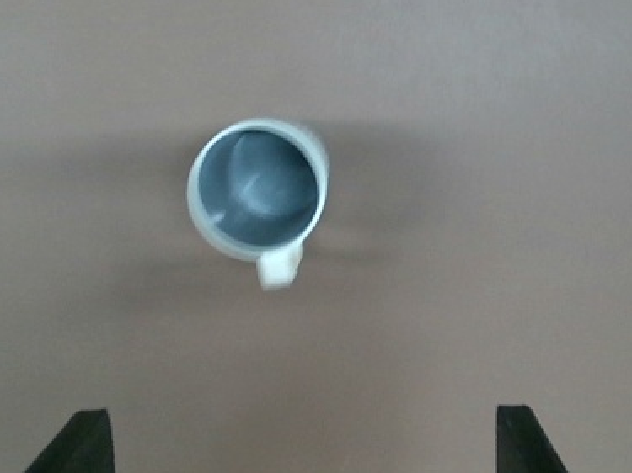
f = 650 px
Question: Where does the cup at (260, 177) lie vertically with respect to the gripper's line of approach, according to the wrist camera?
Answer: 1.0 inches up.

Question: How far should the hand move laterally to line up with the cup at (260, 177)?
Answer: 2.0 inches left.

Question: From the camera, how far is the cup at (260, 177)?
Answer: 19.0 inches.

